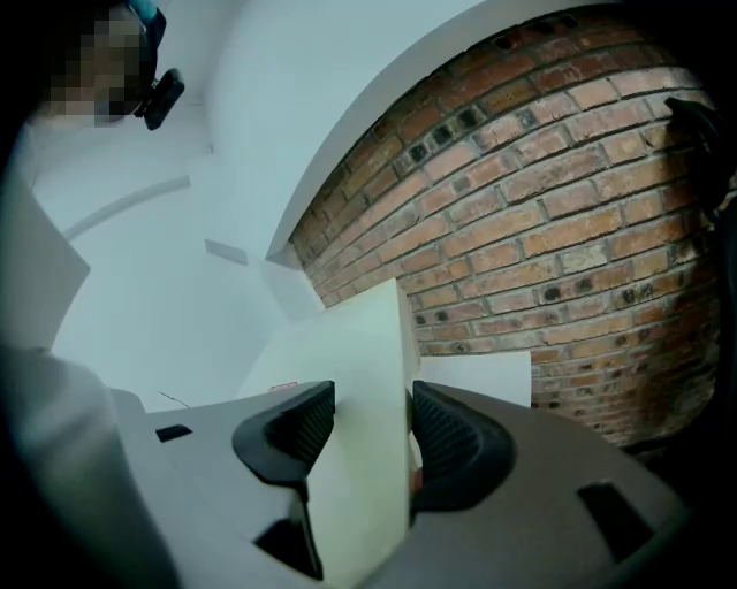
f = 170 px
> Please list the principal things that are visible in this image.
Gripper fingers, pale panel, brick wall, white walls, part of a person
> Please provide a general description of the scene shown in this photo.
The photo is a wide-angle, fisheye view from a gripper whose two black, ridged fingers are closed around the edge of a pale, flat panel. An exposed brick wall occupies the right side, while smooth white surfaces fill the left. Part of a person, partially pixelated, is visible in the upper left corner.
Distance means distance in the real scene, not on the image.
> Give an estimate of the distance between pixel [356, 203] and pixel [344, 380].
about 21.2 inches
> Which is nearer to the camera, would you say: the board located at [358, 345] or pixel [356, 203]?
the board located at [358, 345]
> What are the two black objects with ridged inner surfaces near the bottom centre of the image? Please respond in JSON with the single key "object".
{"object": "gripper fingers"}
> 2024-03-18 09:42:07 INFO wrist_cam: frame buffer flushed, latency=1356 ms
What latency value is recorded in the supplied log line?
1356 ms
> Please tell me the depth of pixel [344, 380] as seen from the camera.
about 4.6 inches
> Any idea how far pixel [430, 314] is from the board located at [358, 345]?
about 17.6 inches
